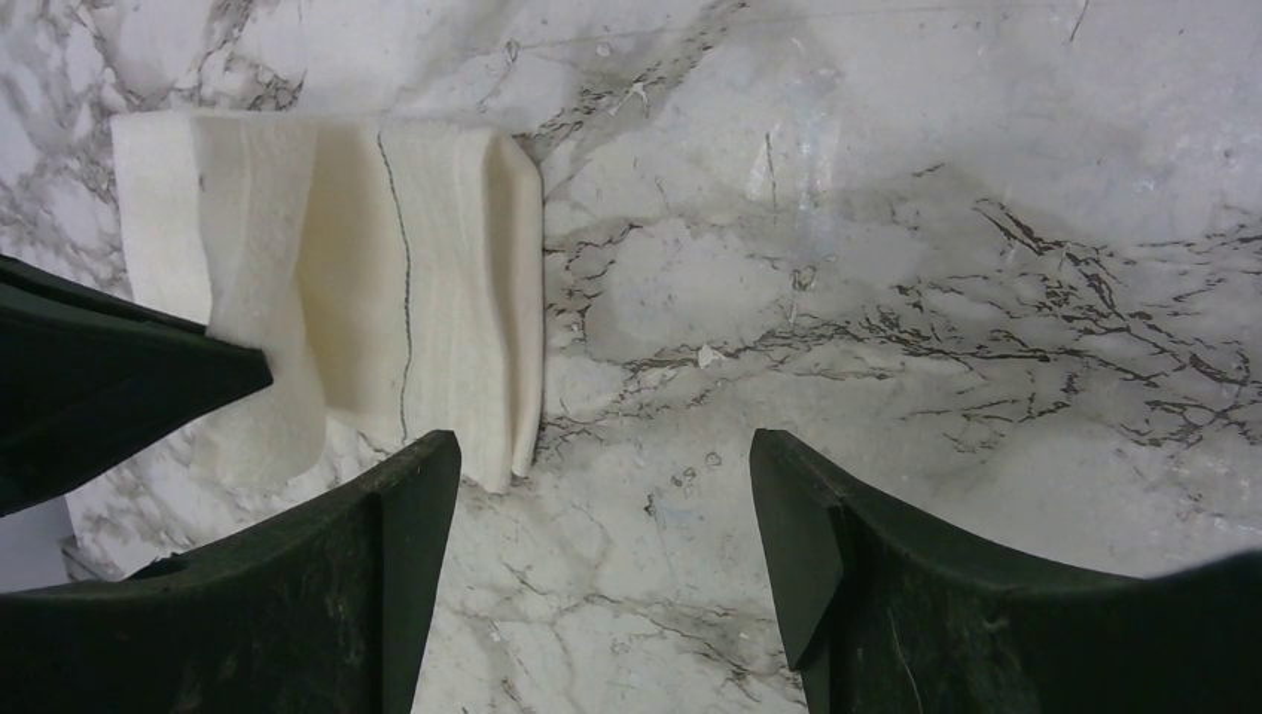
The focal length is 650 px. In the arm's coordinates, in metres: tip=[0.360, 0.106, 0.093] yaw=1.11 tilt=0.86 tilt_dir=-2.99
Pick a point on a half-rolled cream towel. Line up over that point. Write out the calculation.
Half-rolled cream towel: pixel (418, 281)
Spot straight below the gripper: (745, 373)
Error right in the image ≈ -0.152 m
Error up in the image ≈ 0.024 m
Image right, in the arm's axes = (cos(yaw), sin(yaw)) = (cos(1.11), sin(1.11)) = (0.445, 0.896)
Image up, in the arm's axes = (-sin(yaw), cos(yaw)) = (-0.896, 0.445)
Move = error right × image right + error up × image up = -0.152 × (0.445, 0.896) + 0.024 × (-0.896, 0.445) = (-0.089, -0.126) m
Target = tip + move = (0.360, 0.106) + (-0.089, -0.126) = (0.271, -0.020) m
Distance to move = √((-0.089)² + (-0.126)²) = 0.154 m
Lined up to begin with (within 0.02 m)? 0.154 ≥ 0.02, so no
